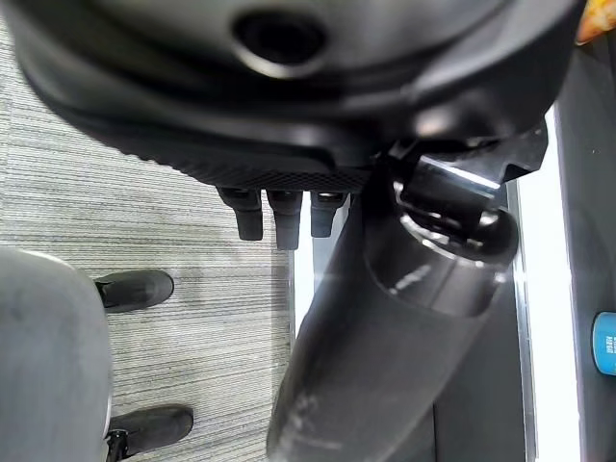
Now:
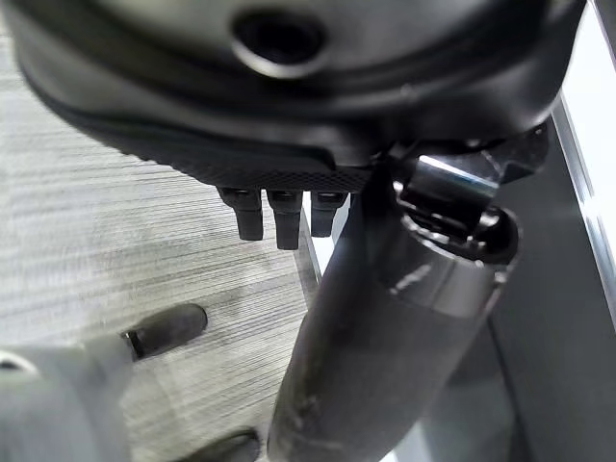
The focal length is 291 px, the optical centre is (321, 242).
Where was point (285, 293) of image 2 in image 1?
[254, 283]
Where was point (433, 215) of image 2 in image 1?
on the gripper
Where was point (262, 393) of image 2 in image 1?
[208, 373]
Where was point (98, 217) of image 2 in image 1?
[93, 166]
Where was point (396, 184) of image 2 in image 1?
on the gripper
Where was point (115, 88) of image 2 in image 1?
on the gripper
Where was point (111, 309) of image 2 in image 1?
[81, 257]
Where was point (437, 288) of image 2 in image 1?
on the gripper
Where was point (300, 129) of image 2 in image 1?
on the gripper
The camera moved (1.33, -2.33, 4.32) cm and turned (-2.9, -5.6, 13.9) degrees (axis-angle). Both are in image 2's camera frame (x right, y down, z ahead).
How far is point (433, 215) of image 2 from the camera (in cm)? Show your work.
Match in image 1: it moves with the camera, so can't triangulate
Estimated depth ~ 7.1 cm
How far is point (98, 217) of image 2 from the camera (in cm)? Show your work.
Match in image 1: (93, 166)
Lens distortion: small
With the camera's turn undone = (93, 166) rotated by (2.9, 5.6, -13.9) degrees = (122, 207)
Shift in x = 122 - 98 = 24 px
Pixels from centre = 122 - 321 = -199 px
Depth = (focal length * move right - pixels from centre * move ahead) / shift = (291 * 1.33 - (-199) * 4.32) / 24 = (387.03 - (-859.68)) / 24 = 1246.71 / 24 = 51.9 cm
